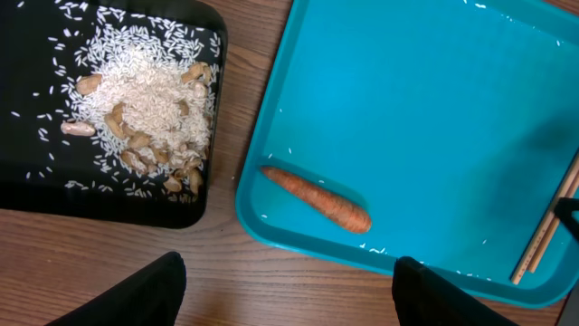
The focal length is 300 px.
The carrot and the black tray @ x=34, y=22 differ in distance from the gripper's fingertips, and the closer object is the carrot.
In the photo, the black tray @ x=34, y=22 appears, relative to the teal tray @ x=419, y=113, more to the left.
Along the image's vertical axis, the teal tray @ x=419, y=113 is displaced from the carrot in this direction: up.
